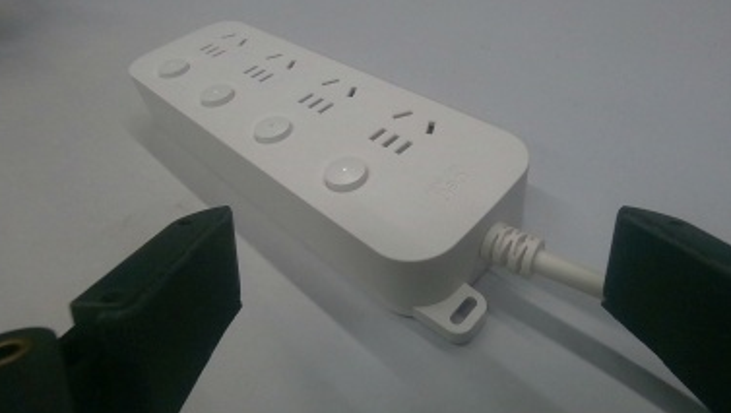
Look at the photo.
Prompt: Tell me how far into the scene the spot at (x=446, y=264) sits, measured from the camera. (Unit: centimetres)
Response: about 12.2 centimetres

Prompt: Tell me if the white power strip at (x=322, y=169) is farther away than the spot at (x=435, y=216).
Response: yes

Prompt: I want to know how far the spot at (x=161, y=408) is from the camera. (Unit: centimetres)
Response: about 6.5 centimetres

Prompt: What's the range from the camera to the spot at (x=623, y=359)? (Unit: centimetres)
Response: about 12.3 centimetres

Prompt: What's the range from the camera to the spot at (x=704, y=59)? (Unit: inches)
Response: about 8.7 inches

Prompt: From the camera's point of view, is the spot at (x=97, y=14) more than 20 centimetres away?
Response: yes

